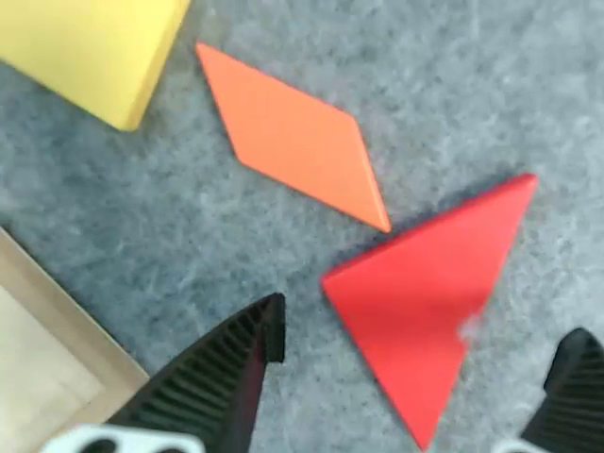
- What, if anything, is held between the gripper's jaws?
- Nothing
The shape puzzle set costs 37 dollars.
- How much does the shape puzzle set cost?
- The shape puzzle set costs 37 dollars.
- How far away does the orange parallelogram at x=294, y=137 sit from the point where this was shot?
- 12 cm
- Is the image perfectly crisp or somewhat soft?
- Somewhat soft
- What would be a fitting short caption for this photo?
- Colourful flat shapes on a grey surface
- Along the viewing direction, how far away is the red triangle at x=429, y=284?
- 13 cm
